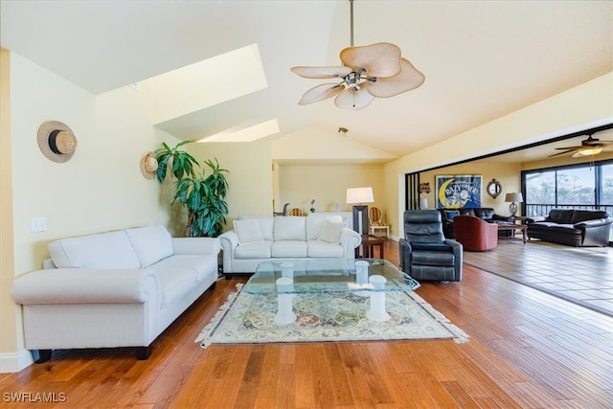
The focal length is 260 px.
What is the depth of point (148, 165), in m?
3.556
